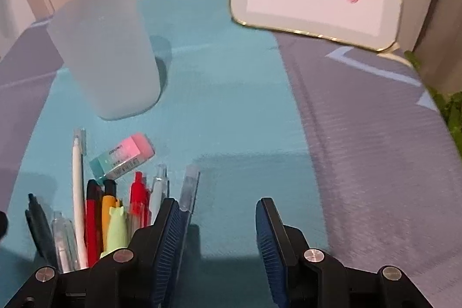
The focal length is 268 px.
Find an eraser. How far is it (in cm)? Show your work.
Pixel: (121, 155)
Opposite edges: (115, 146), (130, 171)
Span in the image = √((130 - 115)² + (171 - 146)²) = 29 px
Real span ≈ 2.1 cm
Depth = focal length · real span / span in the image = 268 · 2.1 / 29 = 19.4 cm
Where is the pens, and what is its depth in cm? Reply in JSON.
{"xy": [115, 217], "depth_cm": 15.3}
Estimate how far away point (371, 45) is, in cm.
24.3
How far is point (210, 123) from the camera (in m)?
0.21
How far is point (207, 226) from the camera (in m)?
0.16
